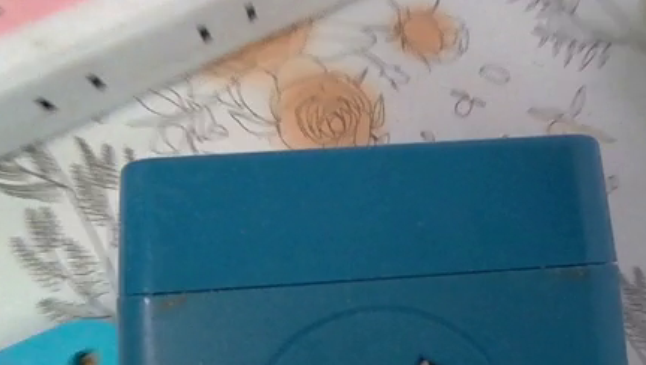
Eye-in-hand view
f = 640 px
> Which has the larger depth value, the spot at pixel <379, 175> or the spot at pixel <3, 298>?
The spot at pixel <3, 298>
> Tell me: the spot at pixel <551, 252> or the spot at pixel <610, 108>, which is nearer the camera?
The spot at pixel <551, 252>
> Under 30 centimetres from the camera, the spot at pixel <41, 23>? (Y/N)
Y
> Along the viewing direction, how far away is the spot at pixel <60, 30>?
15.3 centimetres
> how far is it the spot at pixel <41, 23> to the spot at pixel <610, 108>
14.7 centimetres
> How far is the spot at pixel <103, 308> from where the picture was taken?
16.2 centimetres
